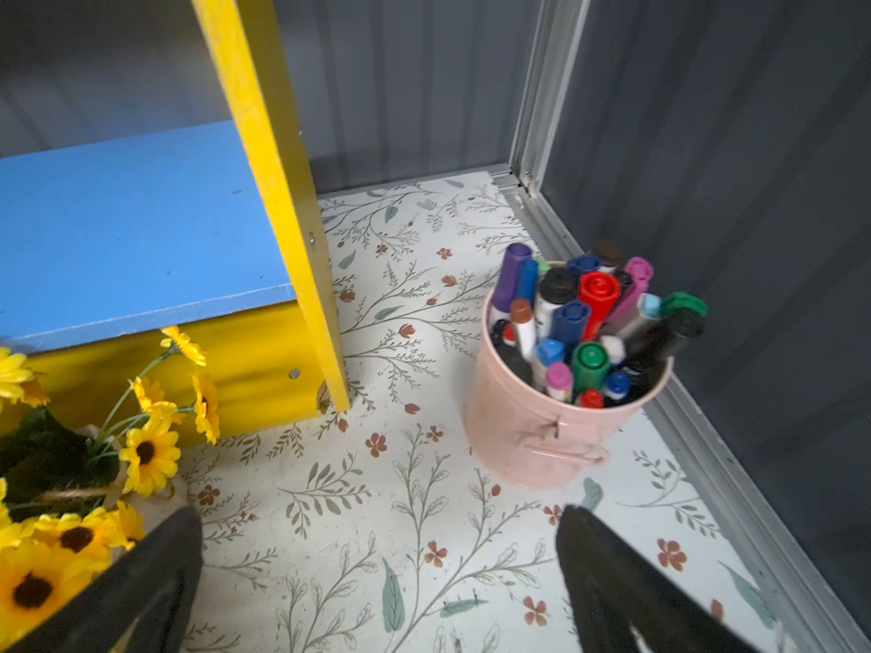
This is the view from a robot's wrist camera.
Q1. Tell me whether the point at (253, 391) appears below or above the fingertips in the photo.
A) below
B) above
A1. B

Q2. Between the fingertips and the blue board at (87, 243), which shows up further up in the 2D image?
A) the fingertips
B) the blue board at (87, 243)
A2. B

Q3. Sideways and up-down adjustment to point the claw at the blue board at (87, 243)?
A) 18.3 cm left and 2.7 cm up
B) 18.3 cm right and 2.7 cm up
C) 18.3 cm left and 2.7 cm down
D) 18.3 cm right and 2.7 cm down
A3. A

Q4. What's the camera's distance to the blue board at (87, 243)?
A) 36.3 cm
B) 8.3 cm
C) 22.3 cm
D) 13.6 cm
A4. C

